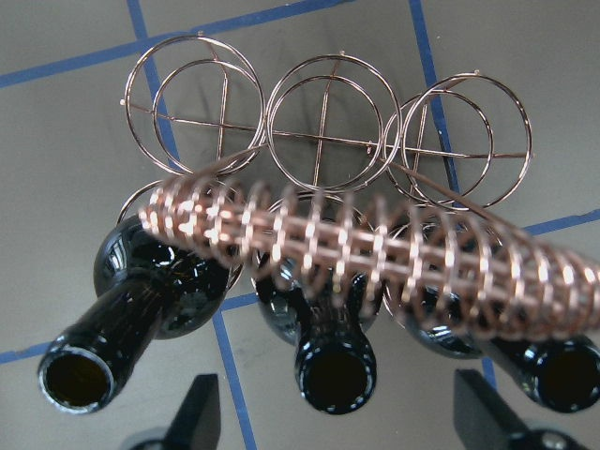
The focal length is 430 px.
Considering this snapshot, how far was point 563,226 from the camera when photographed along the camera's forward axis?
39.8 cm

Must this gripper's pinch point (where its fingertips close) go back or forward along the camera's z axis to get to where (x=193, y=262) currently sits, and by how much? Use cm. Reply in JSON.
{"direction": "forward", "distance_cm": 6.1}

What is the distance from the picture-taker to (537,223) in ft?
1.304

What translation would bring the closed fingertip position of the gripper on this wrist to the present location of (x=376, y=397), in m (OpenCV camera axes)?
(0.057, 0.107, 0.255)

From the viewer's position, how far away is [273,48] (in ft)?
1.222

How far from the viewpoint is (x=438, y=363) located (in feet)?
1.349

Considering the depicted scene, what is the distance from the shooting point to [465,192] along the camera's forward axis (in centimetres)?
38.9

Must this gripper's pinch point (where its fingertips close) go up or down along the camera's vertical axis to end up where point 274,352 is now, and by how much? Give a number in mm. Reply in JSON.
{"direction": "down", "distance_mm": 62}

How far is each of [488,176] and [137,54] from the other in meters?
0.326

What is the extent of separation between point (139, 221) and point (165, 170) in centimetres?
15.9

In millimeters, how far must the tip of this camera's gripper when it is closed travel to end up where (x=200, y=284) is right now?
95

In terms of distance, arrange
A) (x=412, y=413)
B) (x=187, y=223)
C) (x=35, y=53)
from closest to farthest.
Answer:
(x=187, y=223) → (x=35, y=53) → (x=412, y=413)

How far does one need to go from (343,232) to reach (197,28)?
0.352m

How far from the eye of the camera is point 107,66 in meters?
0.370

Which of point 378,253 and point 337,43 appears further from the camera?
point 337,43

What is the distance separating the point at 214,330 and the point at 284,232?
353mm

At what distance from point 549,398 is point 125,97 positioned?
1.113 ft

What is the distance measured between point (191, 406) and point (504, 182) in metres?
0.353

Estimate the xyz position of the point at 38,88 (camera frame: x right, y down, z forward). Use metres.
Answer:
(-0.229, -0.115, 0.371)

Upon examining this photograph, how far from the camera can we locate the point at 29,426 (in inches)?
16.10

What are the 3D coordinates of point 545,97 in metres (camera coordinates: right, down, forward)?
(0.213, -0.111, 0.384)

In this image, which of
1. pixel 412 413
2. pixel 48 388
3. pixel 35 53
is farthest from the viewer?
pixel 412 413

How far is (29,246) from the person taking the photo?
0.387 metres

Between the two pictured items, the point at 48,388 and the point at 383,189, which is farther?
the point at 383,189

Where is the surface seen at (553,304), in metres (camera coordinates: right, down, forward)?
(0.052, 0.017, 0.091)

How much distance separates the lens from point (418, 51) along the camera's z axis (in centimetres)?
37.6

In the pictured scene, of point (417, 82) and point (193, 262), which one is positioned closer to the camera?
point (193, 262)
